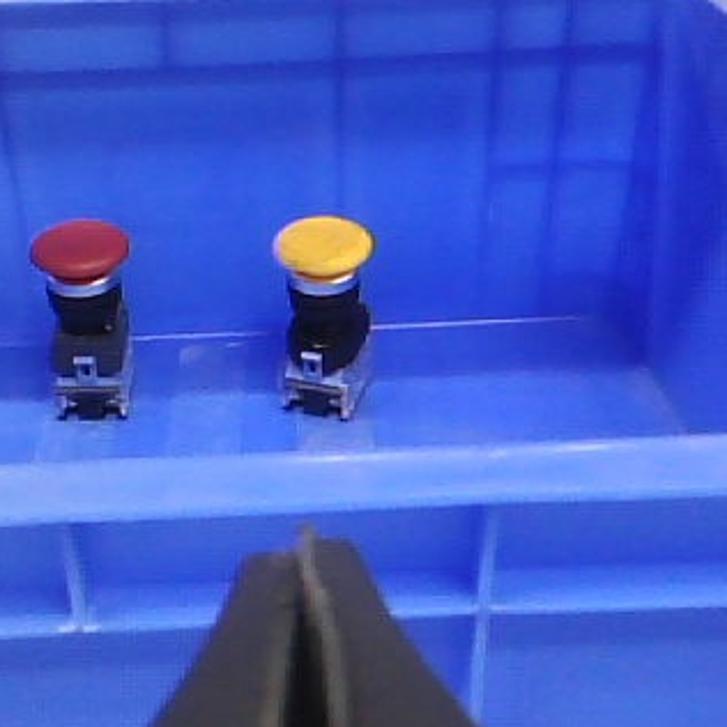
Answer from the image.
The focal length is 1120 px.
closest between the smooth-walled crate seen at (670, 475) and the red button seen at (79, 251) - the smooth-walled crate
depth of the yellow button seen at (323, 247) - 17 inches
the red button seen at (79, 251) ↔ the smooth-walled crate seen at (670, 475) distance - 12 inches
